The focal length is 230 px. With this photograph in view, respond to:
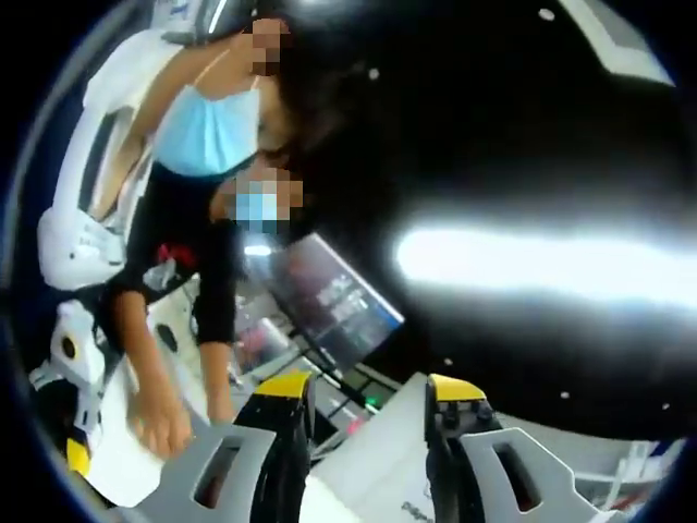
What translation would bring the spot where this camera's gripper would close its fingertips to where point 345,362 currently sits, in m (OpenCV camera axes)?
(-0.076, 0.267, 0.653)

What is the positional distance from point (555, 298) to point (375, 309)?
1761 mm

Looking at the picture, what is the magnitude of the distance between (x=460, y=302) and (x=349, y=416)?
2780mm

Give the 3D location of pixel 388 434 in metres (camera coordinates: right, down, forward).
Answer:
(0.300, 2.000, 2.332)

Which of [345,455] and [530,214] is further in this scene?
[345,455]

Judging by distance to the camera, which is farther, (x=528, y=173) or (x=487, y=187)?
(x=487, y=187)

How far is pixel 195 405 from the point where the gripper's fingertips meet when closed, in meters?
0.598

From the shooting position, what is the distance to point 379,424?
2.491m

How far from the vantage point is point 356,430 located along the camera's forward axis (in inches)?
96.48

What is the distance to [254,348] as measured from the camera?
0.772 metres

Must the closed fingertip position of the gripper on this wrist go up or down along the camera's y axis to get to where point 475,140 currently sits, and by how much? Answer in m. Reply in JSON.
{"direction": "up", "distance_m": 1.033}

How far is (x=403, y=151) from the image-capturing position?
1.804 m

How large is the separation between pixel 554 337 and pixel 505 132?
74.24 inches

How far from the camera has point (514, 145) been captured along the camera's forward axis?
1185 millimetres

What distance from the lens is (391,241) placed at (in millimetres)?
2476

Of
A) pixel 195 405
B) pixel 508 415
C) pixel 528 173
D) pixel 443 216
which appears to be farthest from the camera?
pixel 508 415

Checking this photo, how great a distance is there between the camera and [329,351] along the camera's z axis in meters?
0.797

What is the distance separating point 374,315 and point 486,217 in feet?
4.406

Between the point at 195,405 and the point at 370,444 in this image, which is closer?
the point at 195,405

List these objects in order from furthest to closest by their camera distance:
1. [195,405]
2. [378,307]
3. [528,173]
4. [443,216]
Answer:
[443,216] → [528,173] → [378,307] → [195,405]

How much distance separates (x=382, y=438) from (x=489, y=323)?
1863mm

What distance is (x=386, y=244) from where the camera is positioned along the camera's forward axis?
8.379ft

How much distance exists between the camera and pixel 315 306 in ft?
2.940

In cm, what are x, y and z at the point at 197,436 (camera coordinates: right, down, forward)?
(-35.1, 34.6, 29.5)

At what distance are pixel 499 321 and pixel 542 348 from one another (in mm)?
597

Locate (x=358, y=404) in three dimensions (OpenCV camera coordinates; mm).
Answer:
(-88, 2321, 3570)

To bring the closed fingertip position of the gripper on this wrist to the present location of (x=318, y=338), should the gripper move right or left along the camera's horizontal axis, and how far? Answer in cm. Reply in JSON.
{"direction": "left", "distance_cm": 17.9}
